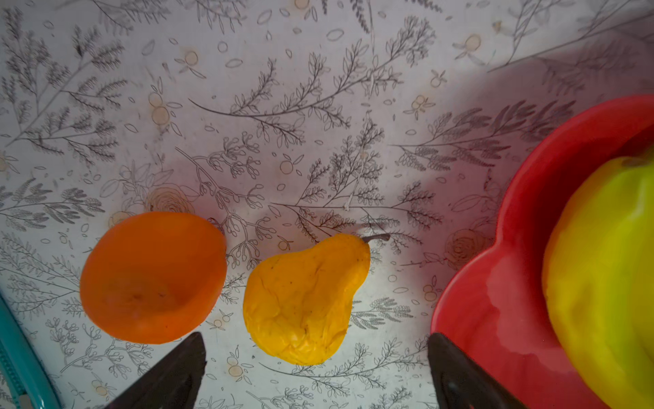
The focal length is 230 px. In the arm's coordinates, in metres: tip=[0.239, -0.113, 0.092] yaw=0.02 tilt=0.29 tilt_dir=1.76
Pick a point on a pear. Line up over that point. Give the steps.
Pear: pixel (304, 301)
Where the gripper would land: (324, 295)
Gap right in the picture ≈ -0.010 m
Gap up in the picture ≈ -0.003 m
Picture right, in the arm's axes = (cos(yaw), sin(yaw)) = (cos(0.02), sin(0.02)) = (1.000, 0.020)
Picture up, in the arm's axes = (-sin(yaw), cos(yaw)) = (-0.020, 1.000)
Move = gap right * picture right + gap up * picture up = -0.010 * (1.000, 0.020) + (-0.003) * (-0.020, 1.000) = (-0.010, -0.003) m
Goal = tip + move = (0.239, -0.113) + (-0.010, -0.003) = (0.229, -0.116) m
Length of the move = sqrt((-0.010)^2 + (-0.003)^2) = 0.010 m
Lined up already (within 0.02 m)? 0.010 < 0.02, so yes
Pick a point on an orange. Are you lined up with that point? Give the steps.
Orange: pixel (152, 276)
Where the gripper would land: (324, 295)
Gap right in the picture ≈ -0.090 m
Gap up in the picture ≈ 0.012 m
Picture right, in the arm's axes = (cos(yaw), sin(yaw)) = (cos(0.02), sin(0.02)) = (1.000, 0.020)
Picture up, in the arm's axes = (-sin(yaw), cos(yaw)) = (-0.020, 1.000)
Move = gap right * picture right + gap up * picture up = -0.090 * (1.000, 0.020) + 0.012 * (-0.020, 1.000) = (-0.090, 0.010) m
Goal = tip + move = (0.239, -0.113) + (-0.090, 0.010) = (0.149, -0.103) m
Length of the move = sqrt((-0.090)^2 + 0.010^2) = 0.091 m
Lined up (within 0.02 m)? 0.091 >= 0.02, so no
